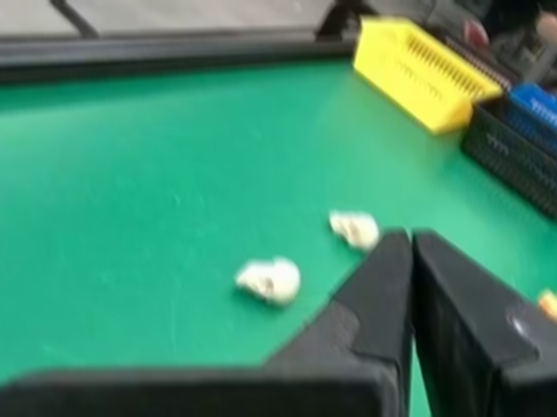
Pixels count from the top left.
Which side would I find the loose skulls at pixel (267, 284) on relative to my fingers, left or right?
left
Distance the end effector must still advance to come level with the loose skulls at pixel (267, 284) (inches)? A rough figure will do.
7
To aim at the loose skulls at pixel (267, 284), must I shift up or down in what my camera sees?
down
